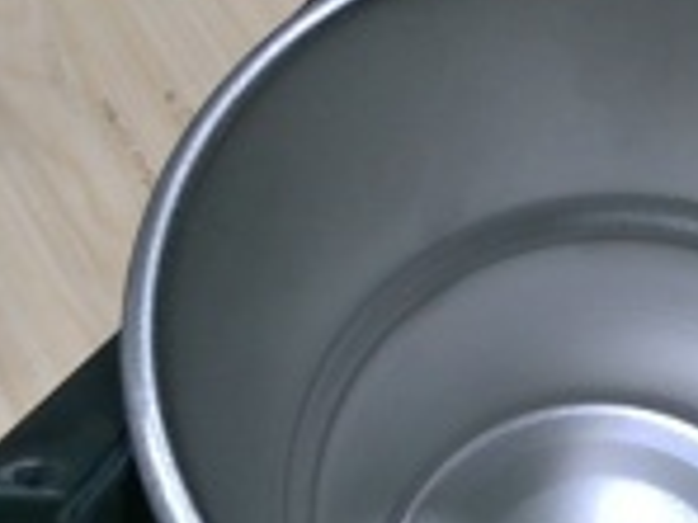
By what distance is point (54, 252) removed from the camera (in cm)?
38.8

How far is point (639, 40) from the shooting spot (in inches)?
3.62

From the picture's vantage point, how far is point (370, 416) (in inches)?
4.12

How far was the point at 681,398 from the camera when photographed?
11.3cm

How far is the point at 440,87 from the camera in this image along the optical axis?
0.093 meters

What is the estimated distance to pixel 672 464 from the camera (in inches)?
4.53

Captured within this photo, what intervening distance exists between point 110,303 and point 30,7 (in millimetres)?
165

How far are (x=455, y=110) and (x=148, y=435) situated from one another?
43 millimetres

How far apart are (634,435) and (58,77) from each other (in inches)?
14.57

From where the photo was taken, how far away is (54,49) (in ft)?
1.485

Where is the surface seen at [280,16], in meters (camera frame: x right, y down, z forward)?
(-0.028, -0.107, 0.460)

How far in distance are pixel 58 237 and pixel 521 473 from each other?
0.301 m

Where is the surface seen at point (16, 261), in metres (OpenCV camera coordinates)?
(-0.114, 0.000, 0.386)

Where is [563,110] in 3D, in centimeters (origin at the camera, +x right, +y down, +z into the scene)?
(2.1, -1.4, 9.6)

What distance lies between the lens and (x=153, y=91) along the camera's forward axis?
436 millimetres

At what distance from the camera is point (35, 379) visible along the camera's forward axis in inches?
14.04

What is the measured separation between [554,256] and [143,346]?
5.0cm

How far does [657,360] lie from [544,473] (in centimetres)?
1.9
